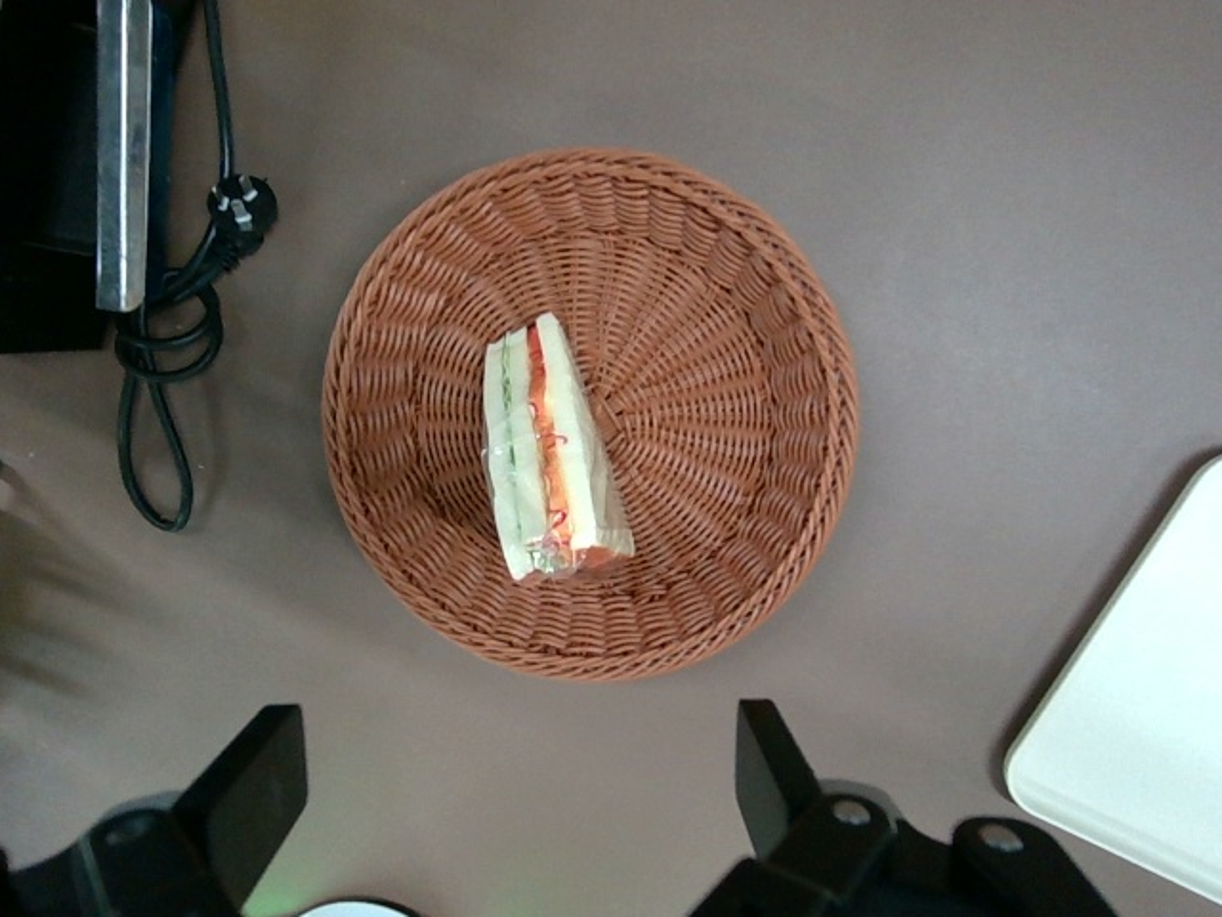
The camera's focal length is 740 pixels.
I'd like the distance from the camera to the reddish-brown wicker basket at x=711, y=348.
Somewhere near 43 cm.
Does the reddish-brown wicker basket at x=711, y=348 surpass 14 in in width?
no
